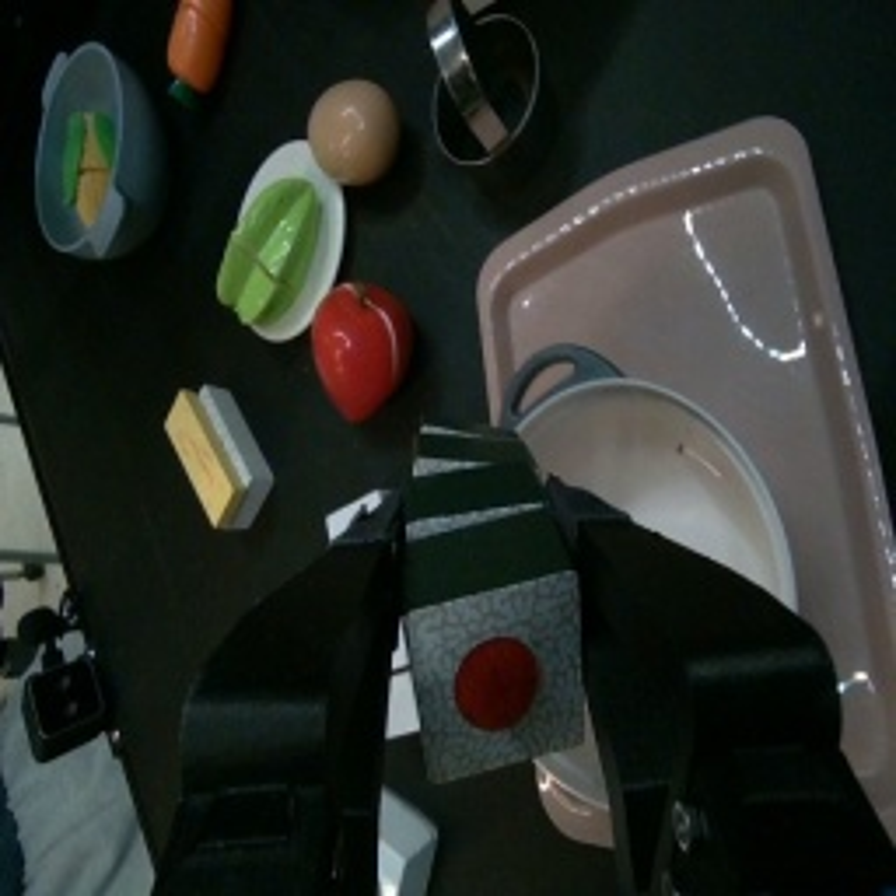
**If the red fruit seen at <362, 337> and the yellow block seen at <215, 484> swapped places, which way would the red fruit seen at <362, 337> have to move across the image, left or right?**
left

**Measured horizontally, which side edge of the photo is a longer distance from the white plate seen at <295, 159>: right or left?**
right

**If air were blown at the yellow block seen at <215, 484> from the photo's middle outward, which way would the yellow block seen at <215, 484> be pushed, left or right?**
left

